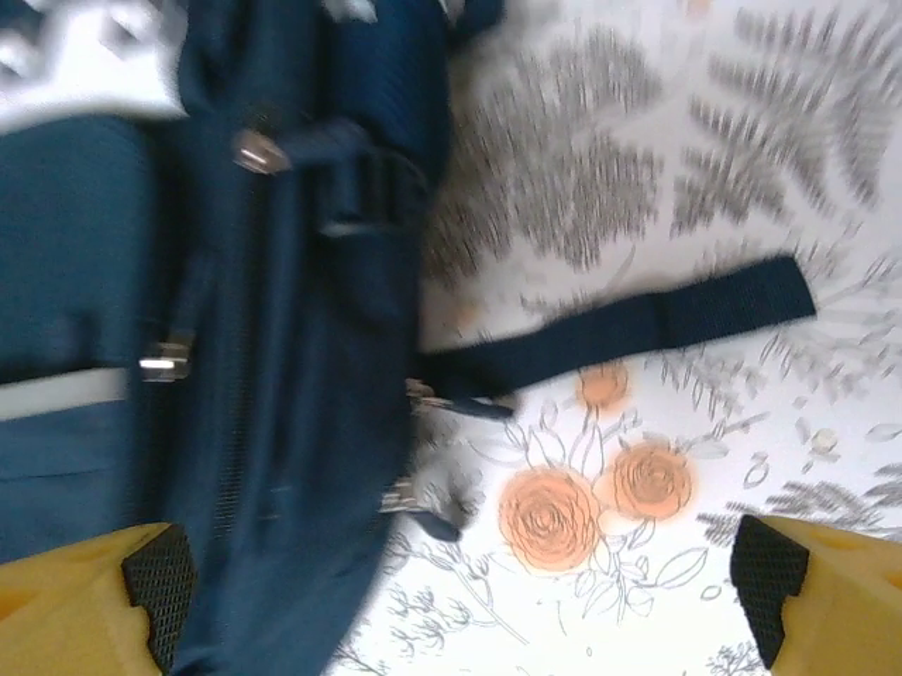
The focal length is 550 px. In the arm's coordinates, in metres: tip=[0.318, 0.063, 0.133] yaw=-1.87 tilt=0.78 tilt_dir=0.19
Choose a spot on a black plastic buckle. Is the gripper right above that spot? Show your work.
Black plastic buckle: at (374, 193)
Going straight down, the gripper lands at: (604, 501)
Gap right in the image ≈ -0.048 m
Gap up in the image ≈ 0.098 m
Image right, in the arm's axes = (cos(yaw), sin(yaw)) = (cos(-1.87), sin(-1.87)) = (-0.295, -0.956)
Image up, in the arm's axes = (-sin(yaw), cos(yaw)) = (0.956, -0.295)
Move = gap right · image right + gap up · image up = -0.048 · (-0.295, -0.956) + 0.098 · (0.956, -0.295) = (0.108, 0.017) m
Target = tip + move = (0.318, 0.063) + (0.108, 0.017) = (0.426, 0.080) m
Distance to move = √(0.108² + 0.017²) = 0.109 m
Lined up (within 0.02 m)? 0.109 ≥ 0.02, so no
